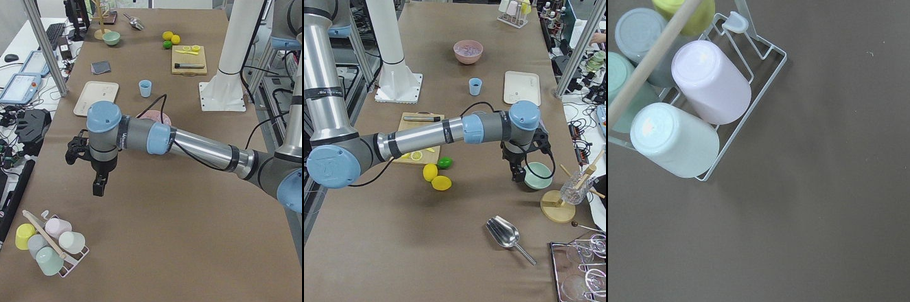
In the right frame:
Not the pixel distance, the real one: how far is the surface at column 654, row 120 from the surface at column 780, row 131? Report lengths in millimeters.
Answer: 195 mm
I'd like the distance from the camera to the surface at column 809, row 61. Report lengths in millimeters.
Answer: 480 mm
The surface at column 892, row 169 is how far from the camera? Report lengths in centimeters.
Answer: 44.0 cm
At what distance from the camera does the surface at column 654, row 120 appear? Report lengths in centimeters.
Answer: 33.0 cm
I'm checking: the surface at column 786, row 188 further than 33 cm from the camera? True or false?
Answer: true
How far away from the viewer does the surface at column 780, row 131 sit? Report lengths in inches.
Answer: 18.5 in
